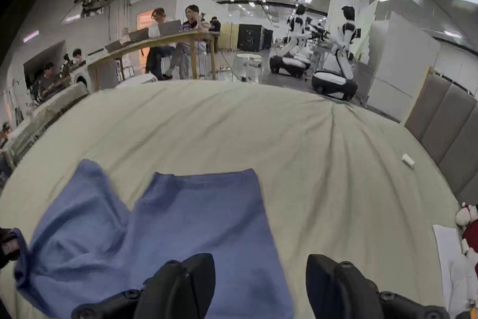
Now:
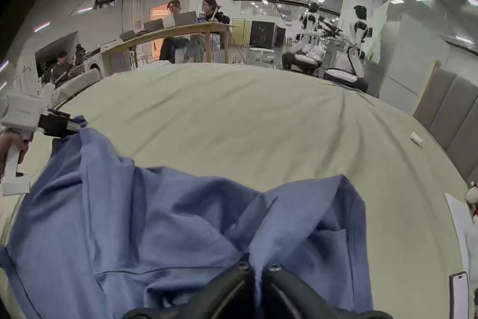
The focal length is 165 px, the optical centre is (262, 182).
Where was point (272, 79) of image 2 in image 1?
[260, 100]
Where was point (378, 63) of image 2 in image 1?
[367, 64]
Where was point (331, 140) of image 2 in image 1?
[318, 186]
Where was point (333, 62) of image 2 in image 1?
[321, 63]
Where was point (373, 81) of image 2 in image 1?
[362, 82]
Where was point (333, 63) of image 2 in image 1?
[321, 64]
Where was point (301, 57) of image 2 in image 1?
[289, 60]
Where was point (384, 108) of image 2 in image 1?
[374, 125]
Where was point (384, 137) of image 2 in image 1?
[374, 167]
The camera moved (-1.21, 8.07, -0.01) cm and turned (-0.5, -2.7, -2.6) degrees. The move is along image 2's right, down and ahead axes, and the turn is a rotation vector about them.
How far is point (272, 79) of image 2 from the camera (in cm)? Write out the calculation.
Same point in image 1: (260, 100)
Lens distortion: too large to triangulate
Depth ≈ 48.0 cm
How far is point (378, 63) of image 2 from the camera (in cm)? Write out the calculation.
Same point in image 1: (367, 64)
Lens distortion: too large to triangulate
Depth ≈ 192.1 cm
